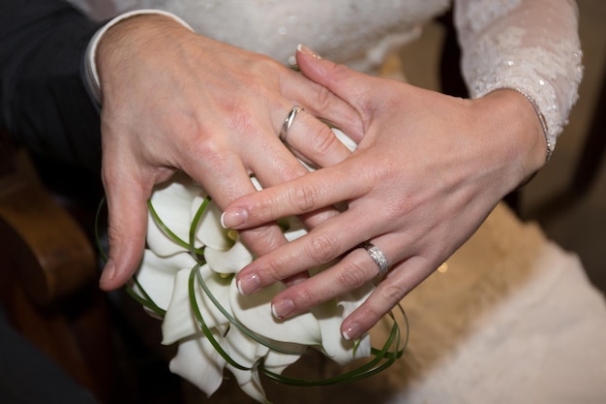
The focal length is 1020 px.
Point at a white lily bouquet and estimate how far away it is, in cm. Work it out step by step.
Pixel: (230, 315)
Endpoints: (147, 243), (358, 379)
Size in pixels = sqrt((358 - 147)**2 + (379 - 243)**2) = 251 px
True size ~ 14.1 cm
Depth = focal length * true size / size in pixels = 1020 * 14.1 / 251 = 57.3 cm
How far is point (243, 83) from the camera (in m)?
0.591
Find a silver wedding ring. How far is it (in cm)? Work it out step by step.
Pixel: (288, 123)
Endpoints: (281, 139), (297, 106)
Size in pixels = sqrt((297 - 281)**2 + (139 - 106)**2) = 37 px
True size ~ 2.2 cm
Depth = focal length * true size / size in pixels = 1020 * 2.2 / 37 = 60.6 cm
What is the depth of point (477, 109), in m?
0.616
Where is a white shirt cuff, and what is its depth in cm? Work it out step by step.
Pixel: (95, 42)
Endpoints: (84, 76), (152, 9)
Size in pixels = sqrt((152 - 84)**2 + (76 - 9)**2) = 95 px
True size ~ 5.9 cm
Depth = focal length * true size / size in pixels = 1020 * 5.9 / 95 = 63.3 cm
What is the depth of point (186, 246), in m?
0.580
